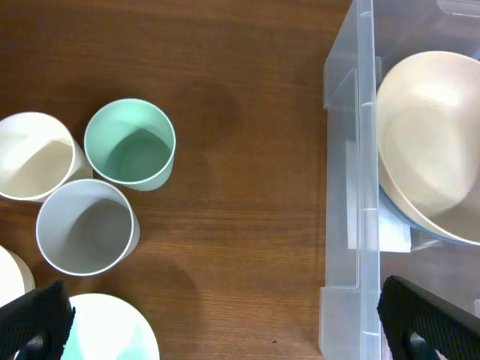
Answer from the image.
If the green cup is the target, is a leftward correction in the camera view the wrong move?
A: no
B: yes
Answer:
A
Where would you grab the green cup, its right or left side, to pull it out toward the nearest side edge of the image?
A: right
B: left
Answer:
B
